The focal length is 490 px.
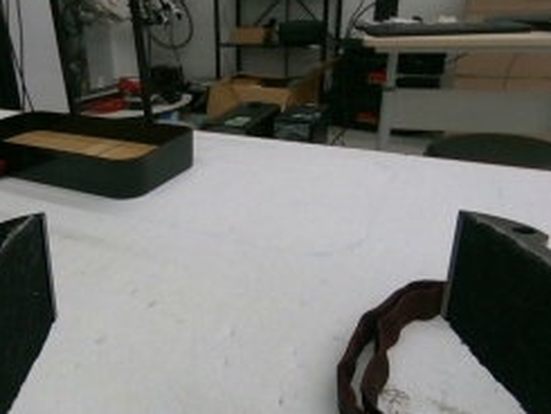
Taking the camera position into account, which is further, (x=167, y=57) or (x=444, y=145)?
(x=167, y=57)

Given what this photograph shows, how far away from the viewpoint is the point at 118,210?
1.055 ft

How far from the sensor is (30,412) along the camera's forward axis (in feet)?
0.527

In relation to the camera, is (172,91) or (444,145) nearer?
(444,145)

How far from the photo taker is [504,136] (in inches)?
53.04

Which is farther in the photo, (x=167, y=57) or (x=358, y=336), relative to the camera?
(x=167, y=57)

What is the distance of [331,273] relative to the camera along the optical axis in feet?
0.845

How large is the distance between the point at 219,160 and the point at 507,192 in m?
0.216

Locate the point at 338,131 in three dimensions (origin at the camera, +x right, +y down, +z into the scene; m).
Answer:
(0.349, -0.434, 2.936)

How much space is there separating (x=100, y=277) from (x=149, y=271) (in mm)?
26

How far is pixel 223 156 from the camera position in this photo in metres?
0.431

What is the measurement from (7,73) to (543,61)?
209.9cm

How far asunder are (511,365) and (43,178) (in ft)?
1.161

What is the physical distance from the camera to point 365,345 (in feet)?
0.655

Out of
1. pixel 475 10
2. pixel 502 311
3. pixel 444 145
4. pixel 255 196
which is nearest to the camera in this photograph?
pixel 502 311

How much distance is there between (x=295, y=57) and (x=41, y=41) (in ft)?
6.251

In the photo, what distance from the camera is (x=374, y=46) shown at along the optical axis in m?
1.388

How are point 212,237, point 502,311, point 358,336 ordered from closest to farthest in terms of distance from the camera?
point 502,311
point 358,336
point 212,237

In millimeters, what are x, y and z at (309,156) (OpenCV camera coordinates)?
(27, -43, 433)

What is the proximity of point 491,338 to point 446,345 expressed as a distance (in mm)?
125

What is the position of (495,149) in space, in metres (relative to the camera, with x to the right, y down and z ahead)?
(0.509, -0.133, 1.244)

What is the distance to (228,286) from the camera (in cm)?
24.1

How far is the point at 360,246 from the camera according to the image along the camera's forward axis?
0.286 metres
